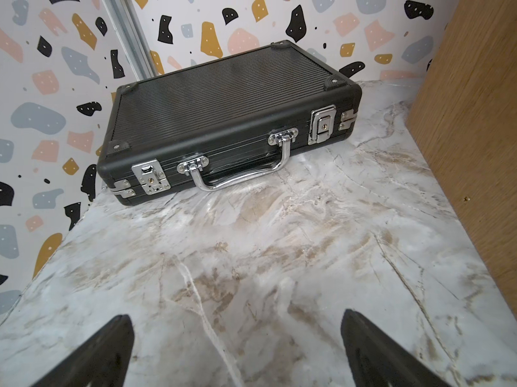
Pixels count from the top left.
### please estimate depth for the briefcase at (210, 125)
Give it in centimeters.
23.2 cm from the camera.

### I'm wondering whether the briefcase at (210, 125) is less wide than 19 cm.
no

